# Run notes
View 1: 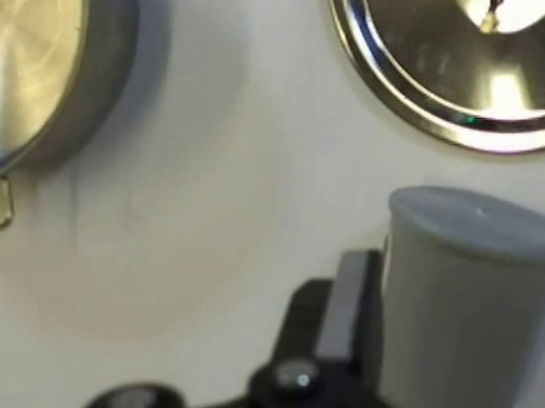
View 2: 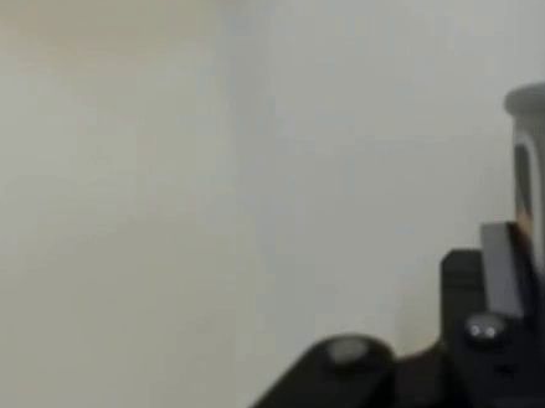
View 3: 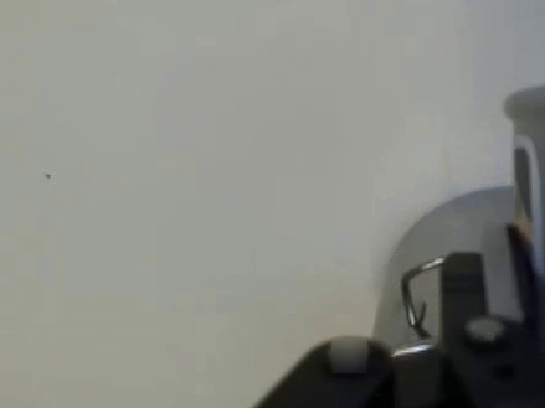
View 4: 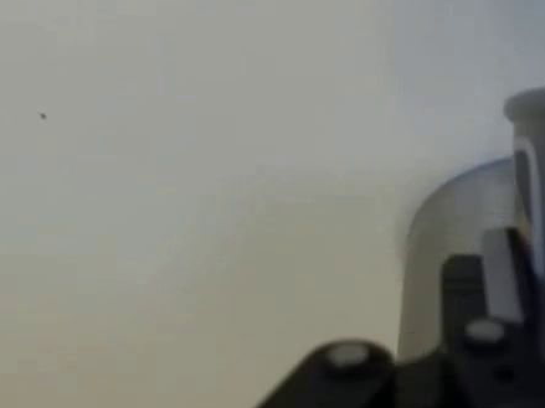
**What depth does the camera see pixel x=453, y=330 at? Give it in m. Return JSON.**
{"estimate_m": 0.128}

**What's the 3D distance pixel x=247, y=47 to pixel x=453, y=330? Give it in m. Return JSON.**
{"estimate_m": 0.129}

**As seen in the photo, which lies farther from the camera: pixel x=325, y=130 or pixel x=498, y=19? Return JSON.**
{"estimate": "pixel x=325, y=130"}

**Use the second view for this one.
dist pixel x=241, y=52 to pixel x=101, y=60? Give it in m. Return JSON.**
{"estimate_m": 0.037}

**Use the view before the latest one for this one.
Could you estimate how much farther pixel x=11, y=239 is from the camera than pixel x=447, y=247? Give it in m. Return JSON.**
{"estimate_m": 0.065}

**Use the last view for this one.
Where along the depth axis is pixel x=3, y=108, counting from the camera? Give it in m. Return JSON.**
{"estimate_m": 0.273}

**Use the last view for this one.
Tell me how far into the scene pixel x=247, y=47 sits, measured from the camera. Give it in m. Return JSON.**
{"estimate_m": 0.239}

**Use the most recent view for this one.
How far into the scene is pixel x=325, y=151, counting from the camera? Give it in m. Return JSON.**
{"estimate_m": 0.265}

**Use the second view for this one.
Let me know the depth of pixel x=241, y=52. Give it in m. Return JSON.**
{"estimate_m": 0.221}

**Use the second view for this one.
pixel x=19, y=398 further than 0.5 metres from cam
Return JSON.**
{"estimate": false}

